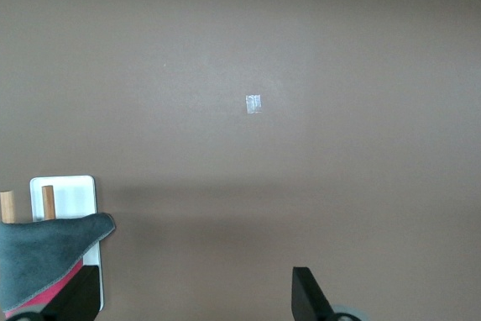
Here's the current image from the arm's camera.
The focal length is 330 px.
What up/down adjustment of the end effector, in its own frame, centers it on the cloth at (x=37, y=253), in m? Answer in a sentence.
For the arm to point straight at the cloth at (x=37, y=253), its up/down shift in the gripper's own frame is 0.102 m down.
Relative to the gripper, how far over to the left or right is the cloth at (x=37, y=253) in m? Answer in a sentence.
The side offset from the fingertips to the cloth at (x=37, y=253) works out to 0.236 m to the left.
